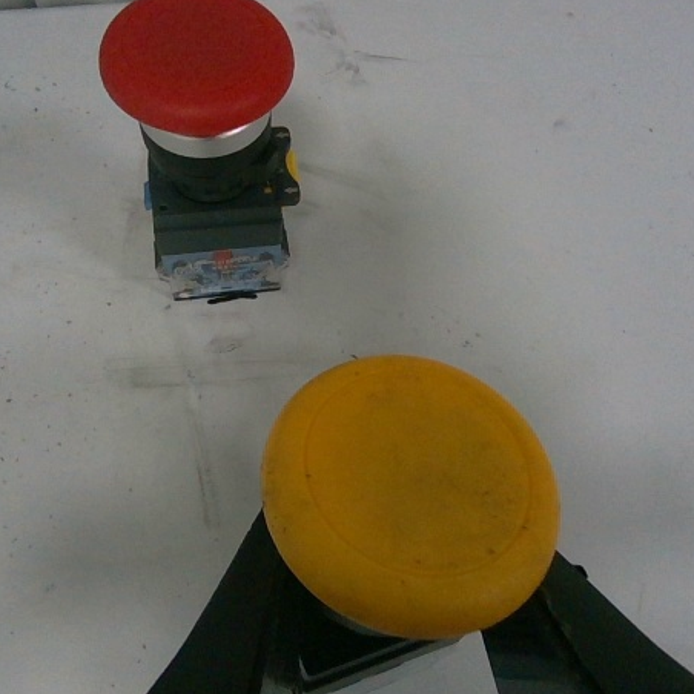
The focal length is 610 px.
how far is it the red button at (198, 62) to the yellow button at (409, 490)
97mm

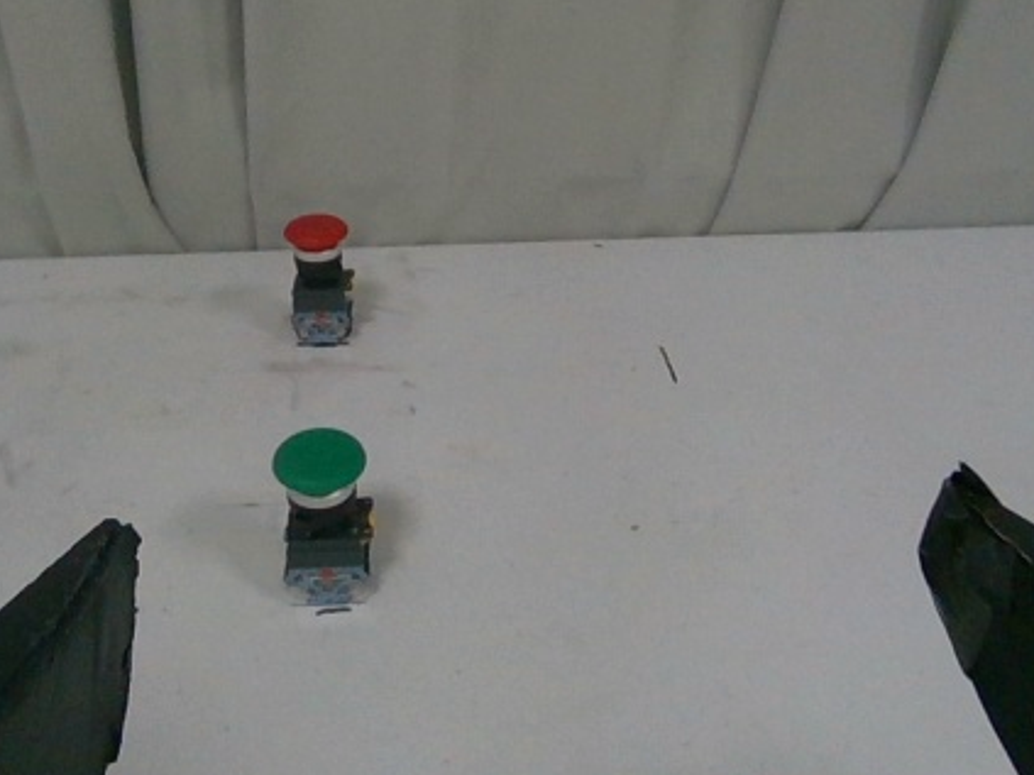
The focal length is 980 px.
how far is it the red-capped button at (314, 233) to the green button at (321, 463)
211mm

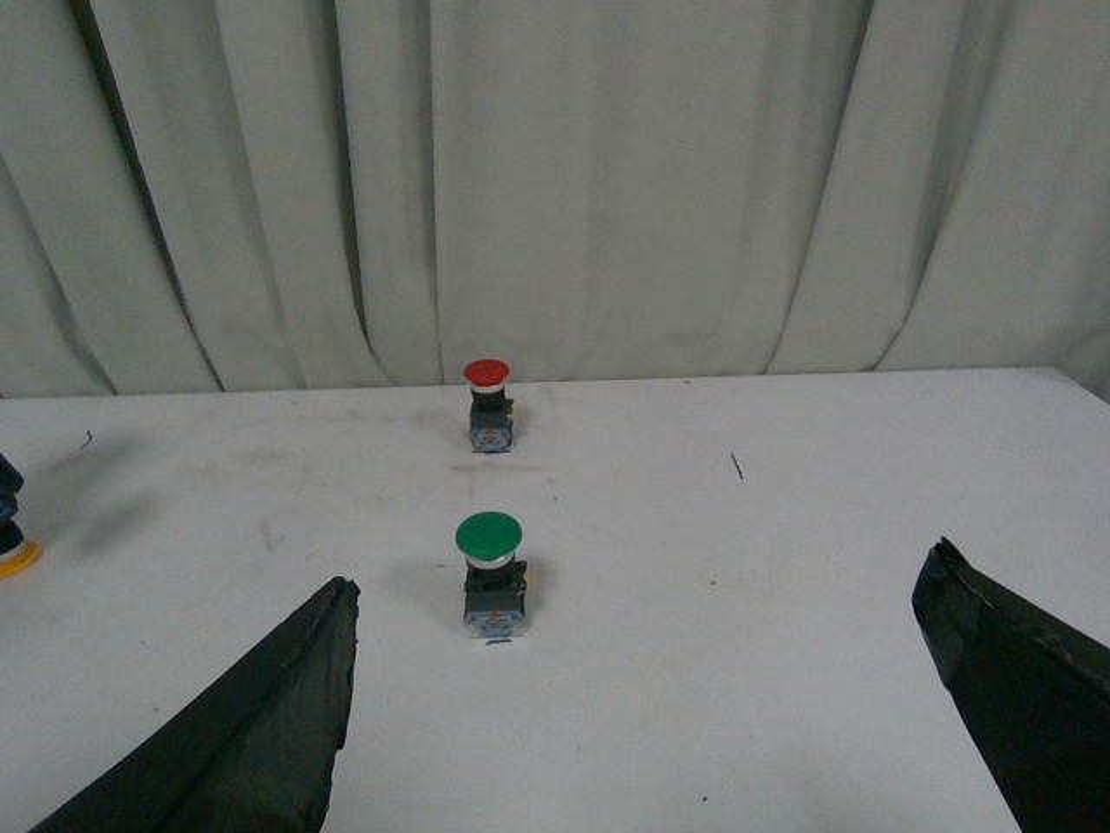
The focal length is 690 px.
how far is it the green button at (488, 537) to the red-capped button at (488, 372)
214mm

